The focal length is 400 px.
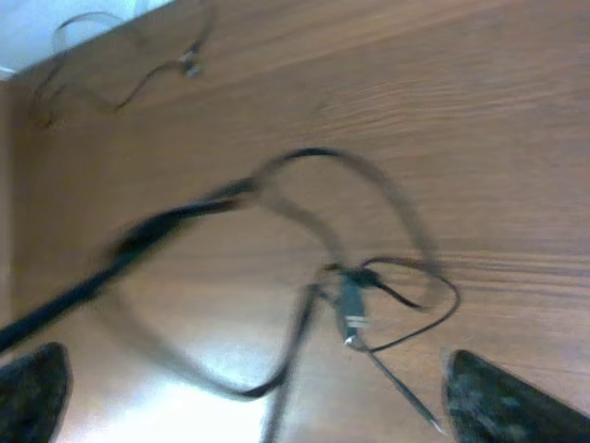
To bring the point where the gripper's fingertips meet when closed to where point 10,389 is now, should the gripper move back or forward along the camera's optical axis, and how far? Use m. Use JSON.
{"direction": "back", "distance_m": 0.026}

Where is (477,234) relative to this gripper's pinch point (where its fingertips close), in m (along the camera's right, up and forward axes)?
(0.185, 0.022, 0.309)

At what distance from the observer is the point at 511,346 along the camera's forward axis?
0.390 metres

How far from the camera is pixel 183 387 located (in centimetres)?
57.4

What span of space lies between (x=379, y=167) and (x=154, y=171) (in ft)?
1.144

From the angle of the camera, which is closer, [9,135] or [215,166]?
[215,166]

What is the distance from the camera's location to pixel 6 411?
68 mm

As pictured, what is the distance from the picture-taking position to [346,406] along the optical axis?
0.463 metres

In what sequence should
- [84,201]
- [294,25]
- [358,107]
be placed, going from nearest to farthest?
[358,107], [294,25], [84,201]

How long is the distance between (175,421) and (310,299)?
11.84 inches

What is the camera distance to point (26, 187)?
0.772 m

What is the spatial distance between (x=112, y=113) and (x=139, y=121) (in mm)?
71

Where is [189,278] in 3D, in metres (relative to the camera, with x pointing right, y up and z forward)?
(-0.154, -0.083, 0.569)

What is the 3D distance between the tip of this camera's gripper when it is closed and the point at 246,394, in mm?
475

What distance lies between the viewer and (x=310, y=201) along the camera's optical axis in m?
0.485

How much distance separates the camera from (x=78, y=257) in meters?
0.690

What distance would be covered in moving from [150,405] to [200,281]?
0.227 meters

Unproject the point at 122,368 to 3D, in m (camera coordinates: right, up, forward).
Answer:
(-0.286, -0.243, 0.634)

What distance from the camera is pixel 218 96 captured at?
1.802 feet

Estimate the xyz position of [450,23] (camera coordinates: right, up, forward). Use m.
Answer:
(0.156, 0.200, 0.416)

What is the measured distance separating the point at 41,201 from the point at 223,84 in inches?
18.65

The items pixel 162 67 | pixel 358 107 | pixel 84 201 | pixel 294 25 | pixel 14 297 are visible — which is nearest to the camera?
pixel 358 107

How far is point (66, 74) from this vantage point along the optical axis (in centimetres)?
71.3

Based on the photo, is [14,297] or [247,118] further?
[14,297]

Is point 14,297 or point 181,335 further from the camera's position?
point 14,297

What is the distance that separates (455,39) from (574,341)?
303 mm

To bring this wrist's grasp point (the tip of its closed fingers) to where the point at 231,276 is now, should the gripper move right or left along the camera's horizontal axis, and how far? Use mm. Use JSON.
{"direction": "left", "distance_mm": 78}
